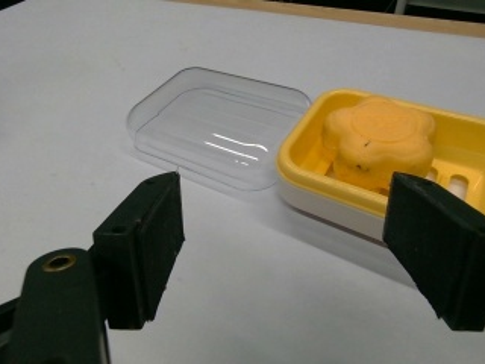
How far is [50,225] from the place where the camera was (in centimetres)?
22.0

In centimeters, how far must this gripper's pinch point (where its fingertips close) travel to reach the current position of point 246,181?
11.5

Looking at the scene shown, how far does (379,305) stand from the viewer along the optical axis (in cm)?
16.0

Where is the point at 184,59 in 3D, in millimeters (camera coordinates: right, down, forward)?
(-62, -131, 355)

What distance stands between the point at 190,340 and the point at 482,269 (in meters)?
0.134

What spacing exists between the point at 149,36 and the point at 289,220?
0.317 metres

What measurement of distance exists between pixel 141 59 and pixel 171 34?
2.59 inches

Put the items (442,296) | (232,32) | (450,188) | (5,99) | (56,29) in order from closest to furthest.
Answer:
(442,296) < (450,188) < (5,99) < (232,32) < (56,29)

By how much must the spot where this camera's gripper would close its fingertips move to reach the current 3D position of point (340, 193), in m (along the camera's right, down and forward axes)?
(0.037, -0.001, 0.055)

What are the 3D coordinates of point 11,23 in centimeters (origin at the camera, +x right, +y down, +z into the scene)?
(-32.4, -22.3, 47.4)

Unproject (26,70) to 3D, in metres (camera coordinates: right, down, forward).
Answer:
(-0.239, -0.124, 0.373)

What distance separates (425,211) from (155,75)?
0.314 meters

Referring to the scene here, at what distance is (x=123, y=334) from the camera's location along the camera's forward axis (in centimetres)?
16.5

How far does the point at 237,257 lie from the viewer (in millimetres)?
187

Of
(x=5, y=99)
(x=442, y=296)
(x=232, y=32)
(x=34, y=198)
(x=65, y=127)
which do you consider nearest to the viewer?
(x=442, y=296)

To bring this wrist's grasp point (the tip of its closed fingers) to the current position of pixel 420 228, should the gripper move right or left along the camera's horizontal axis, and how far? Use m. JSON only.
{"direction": "right", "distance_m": 0.032}

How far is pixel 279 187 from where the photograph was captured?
19.5 centimetres

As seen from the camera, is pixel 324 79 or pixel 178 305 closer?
pixel 178 305

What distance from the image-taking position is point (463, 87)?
273 mm

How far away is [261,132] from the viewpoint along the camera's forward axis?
0.260 metres

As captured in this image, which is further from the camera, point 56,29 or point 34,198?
point 56,29

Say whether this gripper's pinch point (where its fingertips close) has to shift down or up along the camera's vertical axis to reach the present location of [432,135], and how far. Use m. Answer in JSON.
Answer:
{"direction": "up", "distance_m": 0.032}

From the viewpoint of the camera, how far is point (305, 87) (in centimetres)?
29.6

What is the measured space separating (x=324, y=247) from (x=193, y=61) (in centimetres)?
25.4

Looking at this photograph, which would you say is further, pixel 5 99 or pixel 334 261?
pixel 5 99

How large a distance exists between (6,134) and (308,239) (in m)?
0.275

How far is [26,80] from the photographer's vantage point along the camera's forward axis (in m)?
0.355
